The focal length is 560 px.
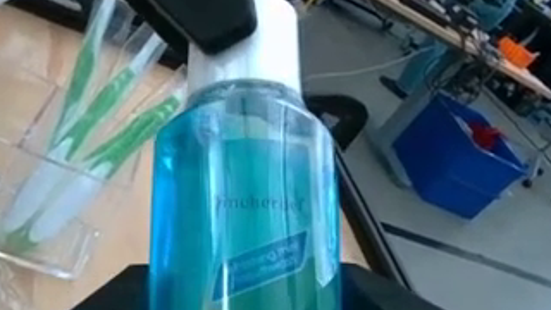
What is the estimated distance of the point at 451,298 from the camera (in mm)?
2388

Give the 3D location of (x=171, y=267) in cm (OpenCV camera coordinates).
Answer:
(-1.7, 1.8, 8.8)

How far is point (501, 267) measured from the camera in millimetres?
2895

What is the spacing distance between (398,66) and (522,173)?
1.454 meters

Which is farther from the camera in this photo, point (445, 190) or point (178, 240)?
point (445, 190)

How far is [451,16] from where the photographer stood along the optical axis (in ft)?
8.524

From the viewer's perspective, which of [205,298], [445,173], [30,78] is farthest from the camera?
[445,173]

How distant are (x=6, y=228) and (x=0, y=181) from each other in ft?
0.156

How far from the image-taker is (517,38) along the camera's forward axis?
3.058 meters

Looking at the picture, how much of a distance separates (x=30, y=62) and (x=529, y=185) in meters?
4.256

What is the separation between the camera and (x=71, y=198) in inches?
11.27

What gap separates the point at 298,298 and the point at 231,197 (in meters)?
0.019

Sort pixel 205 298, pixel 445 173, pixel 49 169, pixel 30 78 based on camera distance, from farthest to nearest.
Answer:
pixel 445 173, pixel 30 78, pixel 49 169, pixel 205 298

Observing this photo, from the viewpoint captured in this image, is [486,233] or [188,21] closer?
[188,21]

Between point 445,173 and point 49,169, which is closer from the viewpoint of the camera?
point 49,169

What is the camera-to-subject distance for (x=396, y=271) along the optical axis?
0.499 meters

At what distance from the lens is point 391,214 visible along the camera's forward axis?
2666 mm

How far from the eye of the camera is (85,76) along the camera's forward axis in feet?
0.955

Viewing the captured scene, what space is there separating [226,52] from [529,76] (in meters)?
2.890

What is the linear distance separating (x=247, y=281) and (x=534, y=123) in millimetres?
4858

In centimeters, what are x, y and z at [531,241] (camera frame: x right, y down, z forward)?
(142.1, 50.0, 338.9)

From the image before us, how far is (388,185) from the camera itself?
114.00 inches

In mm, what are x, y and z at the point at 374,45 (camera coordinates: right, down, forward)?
(711, -807, 4404)
